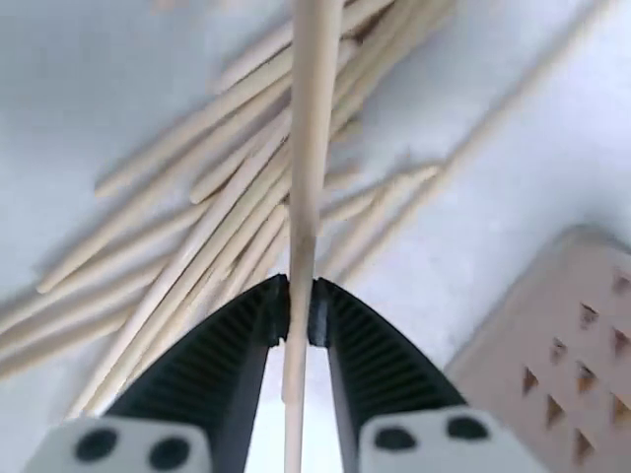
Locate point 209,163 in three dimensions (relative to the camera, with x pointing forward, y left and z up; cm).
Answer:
(14.7, 3.8, 2.4)

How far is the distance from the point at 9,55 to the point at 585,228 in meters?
0.20

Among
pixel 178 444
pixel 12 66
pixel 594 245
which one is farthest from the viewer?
pixel 594 245

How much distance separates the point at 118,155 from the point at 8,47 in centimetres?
4.2

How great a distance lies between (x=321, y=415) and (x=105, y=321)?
9.6 centimetres

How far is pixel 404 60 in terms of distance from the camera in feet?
0.45

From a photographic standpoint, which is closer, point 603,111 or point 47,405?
point 603,111

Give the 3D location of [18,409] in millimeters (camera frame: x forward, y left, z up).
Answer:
(179, 124, -70)

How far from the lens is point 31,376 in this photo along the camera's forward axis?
0.17m

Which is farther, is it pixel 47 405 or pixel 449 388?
pixel 47 405

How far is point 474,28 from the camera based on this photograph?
0.449 feet

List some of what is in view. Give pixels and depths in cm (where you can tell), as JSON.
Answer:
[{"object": "single chopstick", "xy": [314, 118]}, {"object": "basket wall", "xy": [552, 326], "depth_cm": 16.3}]

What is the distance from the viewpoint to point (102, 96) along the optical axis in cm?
13.7

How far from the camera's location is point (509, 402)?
0.540 ft

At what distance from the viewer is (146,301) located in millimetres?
164

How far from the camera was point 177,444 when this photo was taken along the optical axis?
73mm

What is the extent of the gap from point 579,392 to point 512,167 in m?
0.08

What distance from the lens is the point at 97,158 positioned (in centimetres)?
14.4
